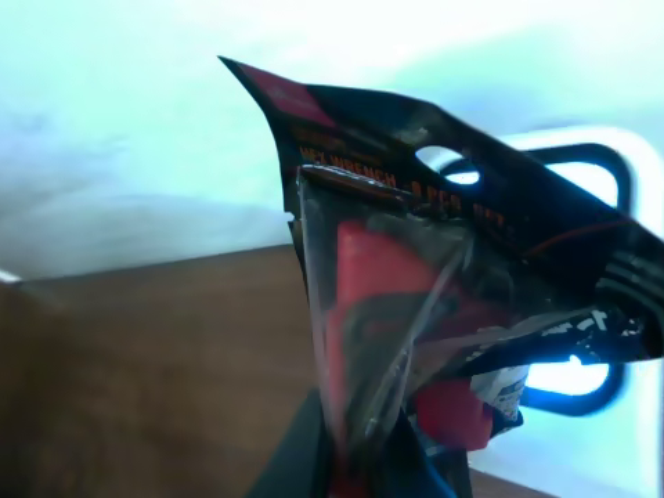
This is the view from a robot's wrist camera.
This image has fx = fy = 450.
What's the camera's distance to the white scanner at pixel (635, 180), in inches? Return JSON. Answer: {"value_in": 5.1}
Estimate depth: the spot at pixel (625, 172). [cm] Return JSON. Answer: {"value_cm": 13.3}
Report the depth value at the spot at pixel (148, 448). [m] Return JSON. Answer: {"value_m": 0.343}
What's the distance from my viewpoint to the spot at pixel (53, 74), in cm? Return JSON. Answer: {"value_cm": 23.5}
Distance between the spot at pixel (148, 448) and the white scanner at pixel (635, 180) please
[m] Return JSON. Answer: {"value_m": 0.357}
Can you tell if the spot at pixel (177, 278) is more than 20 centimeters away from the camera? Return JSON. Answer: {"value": true}
